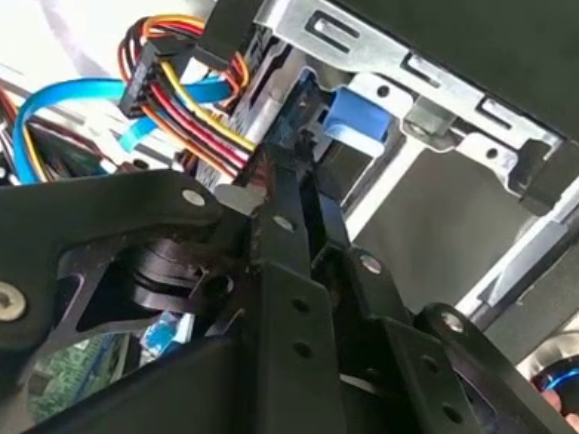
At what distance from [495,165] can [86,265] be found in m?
0.119

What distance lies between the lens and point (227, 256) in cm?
11.1

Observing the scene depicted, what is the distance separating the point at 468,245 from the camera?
0.212 metres

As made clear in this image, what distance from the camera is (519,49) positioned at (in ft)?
0.433

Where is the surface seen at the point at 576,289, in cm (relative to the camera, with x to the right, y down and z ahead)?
(8.0, 2.0, 17.0)

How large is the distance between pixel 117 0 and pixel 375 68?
19.6 cm

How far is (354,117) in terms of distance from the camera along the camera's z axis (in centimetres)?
15.6

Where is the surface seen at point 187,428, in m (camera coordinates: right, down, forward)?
(-0.012, 0.025, 0.069)

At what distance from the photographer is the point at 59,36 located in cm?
29.5

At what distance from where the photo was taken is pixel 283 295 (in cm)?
9.1

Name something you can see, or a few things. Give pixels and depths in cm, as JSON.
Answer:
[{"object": "blue carrier", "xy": [348, 113], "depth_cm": 15.6}]

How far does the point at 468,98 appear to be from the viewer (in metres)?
0.143

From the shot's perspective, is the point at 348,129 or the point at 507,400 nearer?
the point at 507,400

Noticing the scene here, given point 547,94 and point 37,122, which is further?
point 37,122

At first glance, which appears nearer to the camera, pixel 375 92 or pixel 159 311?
pixel 159 311

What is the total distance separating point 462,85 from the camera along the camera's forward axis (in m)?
0.141

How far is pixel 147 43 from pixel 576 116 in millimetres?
106

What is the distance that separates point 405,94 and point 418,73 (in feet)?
0.043
